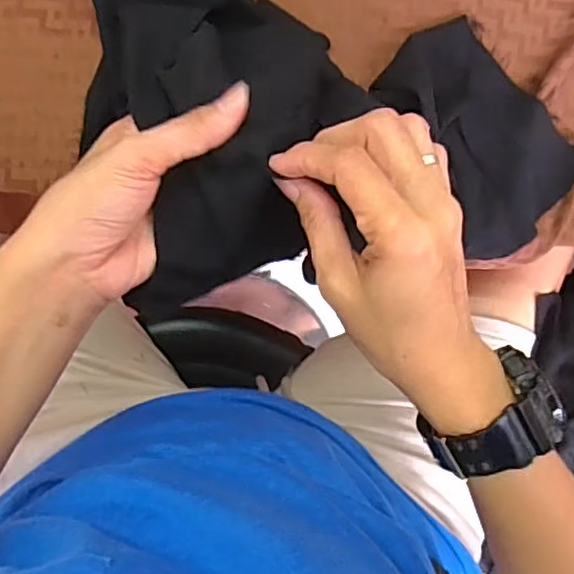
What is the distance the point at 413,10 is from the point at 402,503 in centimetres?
34.7

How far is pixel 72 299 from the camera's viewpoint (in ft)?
0.983

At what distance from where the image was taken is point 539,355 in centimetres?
54.0

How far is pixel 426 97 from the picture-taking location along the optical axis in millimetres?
388

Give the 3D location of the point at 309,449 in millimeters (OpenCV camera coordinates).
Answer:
(15, 111, 436)

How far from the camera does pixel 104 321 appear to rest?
54.4 cm

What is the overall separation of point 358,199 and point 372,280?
3.6cm

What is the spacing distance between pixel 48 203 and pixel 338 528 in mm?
220

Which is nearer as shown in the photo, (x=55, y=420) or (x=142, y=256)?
(x=142, y=256)

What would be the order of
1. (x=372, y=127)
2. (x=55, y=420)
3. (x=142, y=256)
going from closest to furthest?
(x=372, y=127) → (x=142, y=256) → (x=55, y=420)

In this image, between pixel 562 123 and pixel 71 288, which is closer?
pixel 71 288

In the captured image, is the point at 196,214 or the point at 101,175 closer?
the point at 101,175

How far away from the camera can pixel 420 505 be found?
19.17 inches

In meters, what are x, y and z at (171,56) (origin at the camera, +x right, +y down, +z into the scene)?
(-0.064, -0.127, 0.343)

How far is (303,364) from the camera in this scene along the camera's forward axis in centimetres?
56.6

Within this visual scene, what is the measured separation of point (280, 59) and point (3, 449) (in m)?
0.249

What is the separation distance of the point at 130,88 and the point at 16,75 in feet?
0.307

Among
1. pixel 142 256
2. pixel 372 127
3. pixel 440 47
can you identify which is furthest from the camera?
pixel 440 47

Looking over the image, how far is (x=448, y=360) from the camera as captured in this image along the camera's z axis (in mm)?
292

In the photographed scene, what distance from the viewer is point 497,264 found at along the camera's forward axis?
45.5 cm

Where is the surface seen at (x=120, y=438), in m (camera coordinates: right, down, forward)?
(-0.116, 0.105, 0.440)

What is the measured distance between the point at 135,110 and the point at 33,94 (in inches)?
3.62

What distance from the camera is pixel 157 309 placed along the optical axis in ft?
2.110
